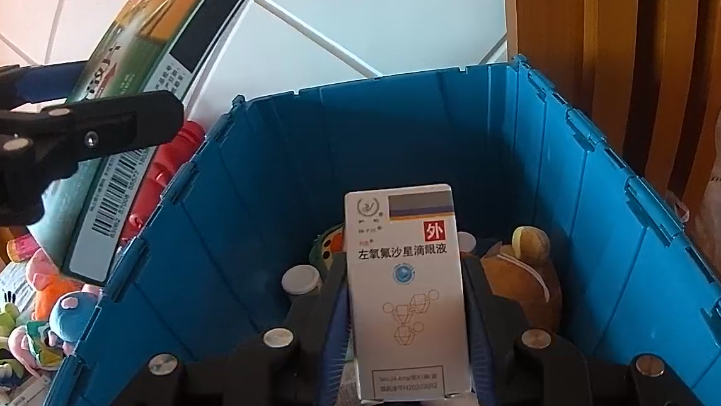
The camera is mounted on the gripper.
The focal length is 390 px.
<question>Figure out whether the white box or the blue plastic crate is nearer the camera.
A: the white box B: the blue plastic crate</question>
<answer>A</answer>
<question>How much jaw opening does the white box require?
A: 3.1 centimetres B: 4.9 centimetres</question>
<answer>A</answer>
